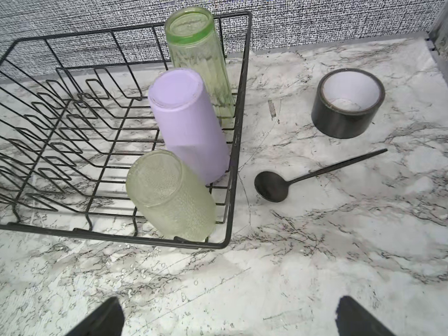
To correct an aim that landed on the lilac cup when the handle was the target, which way in the image should it move, right or left?

right

From the viewpoint of someone facing the lens, which side is the lilac cup on when compared to the black tape roll, right or left?

right

If you spun the picture half a turn, which of the lilac cup or the handle would sit lower in the frame?

the lilac cup

Counting pixel rows from the top of the image, which of the lilac cup or the handle has the lower row index?

the lilac cup

Seen through the front of a slide of this image, which side holds the handle, left or right?

right

If you counted objects on each side of the photo's vertical midline, which side's count, right or left, would include the black tape roll?

right

